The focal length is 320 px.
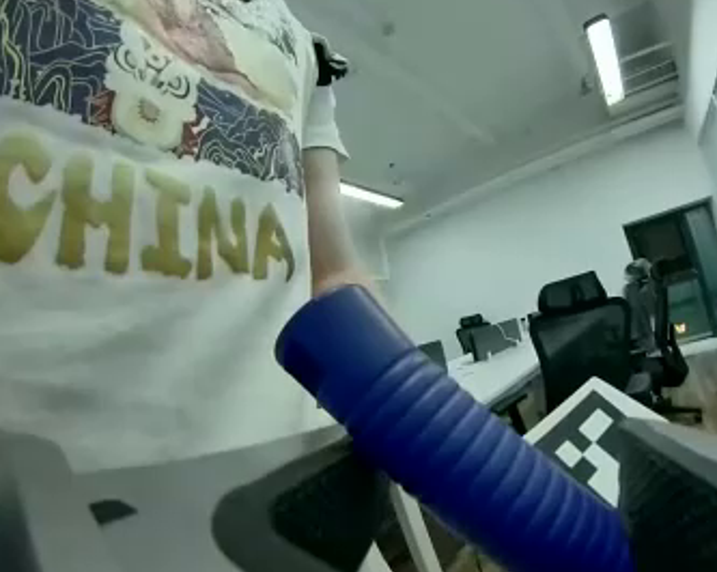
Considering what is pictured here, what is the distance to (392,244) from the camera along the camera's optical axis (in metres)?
6.355

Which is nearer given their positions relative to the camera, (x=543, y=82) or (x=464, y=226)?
(x=543, y=82)

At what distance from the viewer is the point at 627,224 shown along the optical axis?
324.4 centimetres

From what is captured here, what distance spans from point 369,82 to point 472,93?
126.9 cm

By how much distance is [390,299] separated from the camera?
20.862ft

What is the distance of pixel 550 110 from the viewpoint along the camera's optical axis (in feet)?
11.707

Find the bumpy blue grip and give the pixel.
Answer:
(451, 454)

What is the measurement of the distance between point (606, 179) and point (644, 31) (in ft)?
6.794

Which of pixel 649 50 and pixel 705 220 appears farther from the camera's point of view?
pixel 705 220

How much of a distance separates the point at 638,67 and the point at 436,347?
13.273ft

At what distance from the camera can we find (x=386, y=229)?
6255 mm

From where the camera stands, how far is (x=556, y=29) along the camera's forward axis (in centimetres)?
229.1

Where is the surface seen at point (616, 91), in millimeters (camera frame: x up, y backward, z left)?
(2005, -2169, -2391)

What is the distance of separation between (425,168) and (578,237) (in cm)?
264.9

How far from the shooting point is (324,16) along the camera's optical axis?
2465 millimetres

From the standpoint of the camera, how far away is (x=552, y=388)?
4.823ft

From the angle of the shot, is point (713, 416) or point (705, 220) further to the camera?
point (705, 220)

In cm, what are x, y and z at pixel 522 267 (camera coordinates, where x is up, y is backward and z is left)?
(26.0, -445.6, -242.1)
